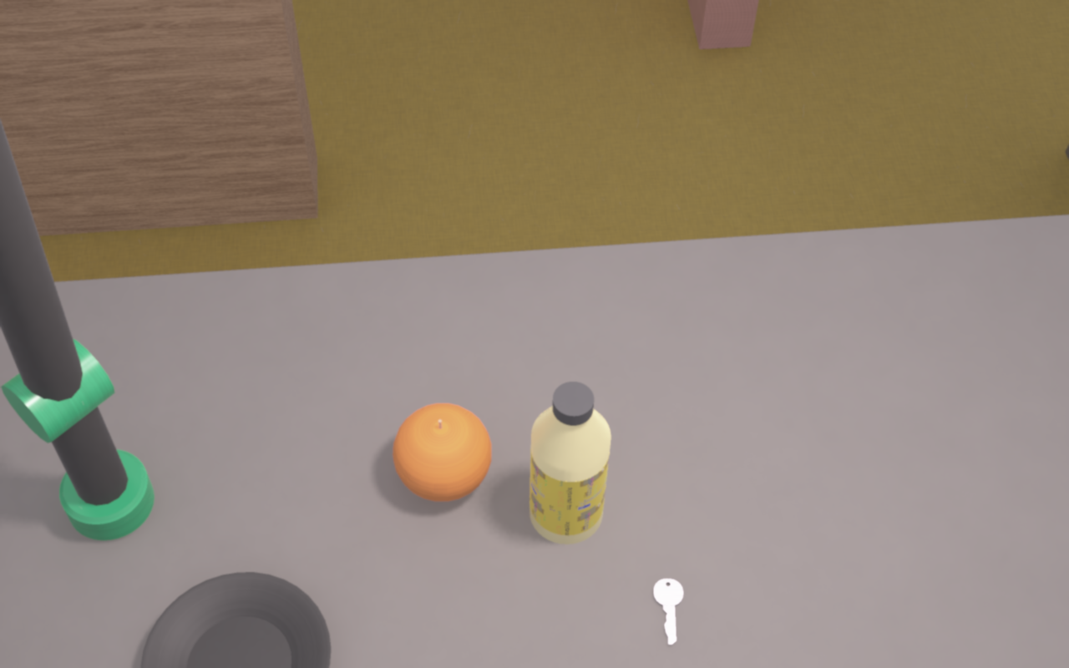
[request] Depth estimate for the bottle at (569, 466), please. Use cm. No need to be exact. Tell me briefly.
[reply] Along the camera's viewing axis, the bottle at (569, 466) is 103 cm out.
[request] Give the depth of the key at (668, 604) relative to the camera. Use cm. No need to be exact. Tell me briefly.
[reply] The camera sees the key at (668, 604) at a depth of 109 cm.
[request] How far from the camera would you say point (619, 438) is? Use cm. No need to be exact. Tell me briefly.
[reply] The camera sees point (619, 438) at a depth of 119 cm.
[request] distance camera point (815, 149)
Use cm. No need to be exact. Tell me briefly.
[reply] From the viewpoint of this photo, point (815, 149) is 262 cm away.
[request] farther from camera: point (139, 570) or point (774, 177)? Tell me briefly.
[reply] Of the two, point (139, 570) and point (774, 177), the farther is point (774, 177).
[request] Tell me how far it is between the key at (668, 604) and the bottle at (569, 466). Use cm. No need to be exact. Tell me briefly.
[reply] Measured point to point, the key at (668, 604) and the bottle at (569, 466) are 15 cm apart.
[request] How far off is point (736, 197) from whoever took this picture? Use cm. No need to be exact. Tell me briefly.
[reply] The range from the camera to point (736, 197) is 254 cm.
